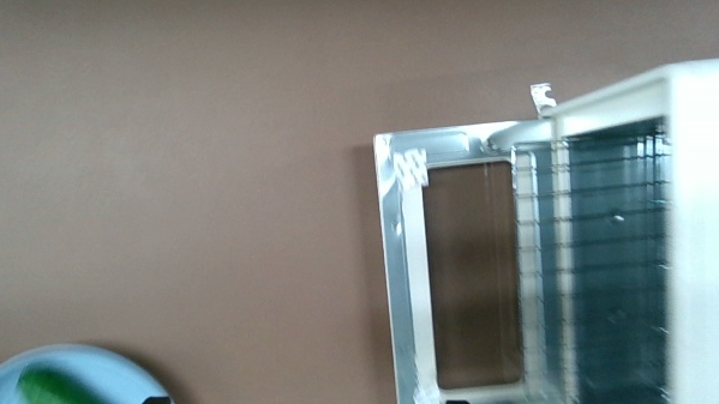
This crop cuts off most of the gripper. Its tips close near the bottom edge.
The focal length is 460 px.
What's the spacing between the jaw tips and the oven at pixel (x=689, y=218)? Use millimetres.
Answer: 249 millimetres
